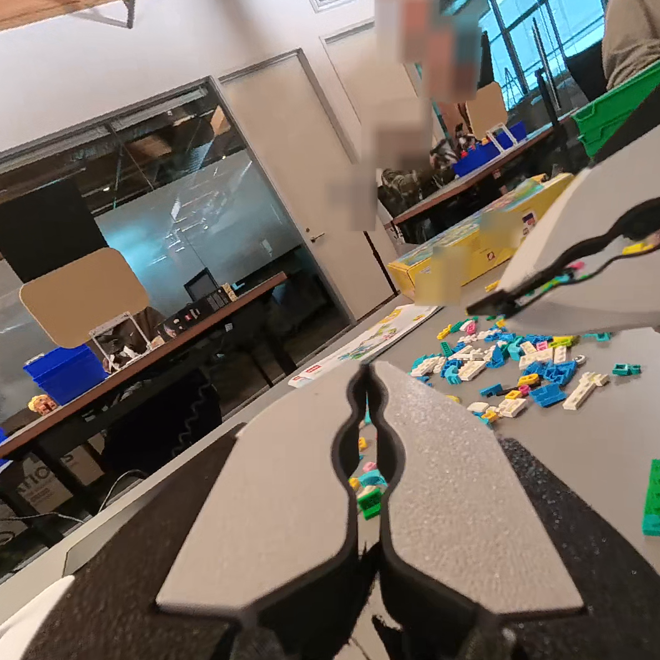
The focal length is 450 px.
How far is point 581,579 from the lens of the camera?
0.194ft

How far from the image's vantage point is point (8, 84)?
3.590 m

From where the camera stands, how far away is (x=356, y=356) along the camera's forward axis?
0.589 m

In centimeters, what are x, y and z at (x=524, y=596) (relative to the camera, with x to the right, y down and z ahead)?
(2.8, 3.9, 5.7)

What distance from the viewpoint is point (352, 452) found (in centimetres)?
10.0

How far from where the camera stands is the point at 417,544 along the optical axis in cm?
6.7

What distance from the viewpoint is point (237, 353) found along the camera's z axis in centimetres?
415.1

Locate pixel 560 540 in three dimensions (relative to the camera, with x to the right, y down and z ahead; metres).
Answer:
(0.038, 0.035, 0.066)

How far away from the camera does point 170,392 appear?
68.23 inches

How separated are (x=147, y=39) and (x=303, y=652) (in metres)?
4.715

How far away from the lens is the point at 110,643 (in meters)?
0.056

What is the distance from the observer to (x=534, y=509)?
7.2cm

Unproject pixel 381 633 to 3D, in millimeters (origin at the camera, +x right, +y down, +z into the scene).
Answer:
(23, 134, 176)
